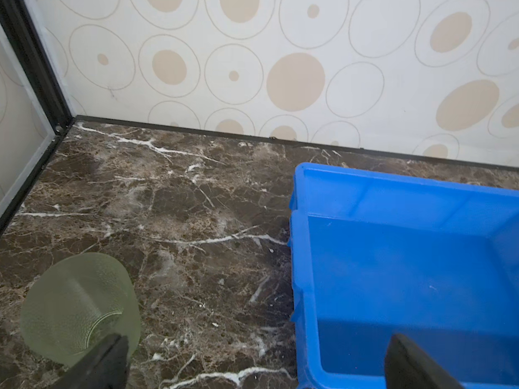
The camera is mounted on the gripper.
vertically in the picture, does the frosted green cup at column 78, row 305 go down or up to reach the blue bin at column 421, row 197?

Up

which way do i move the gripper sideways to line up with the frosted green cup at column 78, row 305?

Left

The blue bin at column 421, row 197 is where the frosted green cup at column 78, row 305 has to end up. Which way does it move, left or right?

Right

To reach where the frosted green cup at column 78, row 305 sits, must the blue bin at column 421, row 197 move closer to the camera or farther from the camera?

Closer

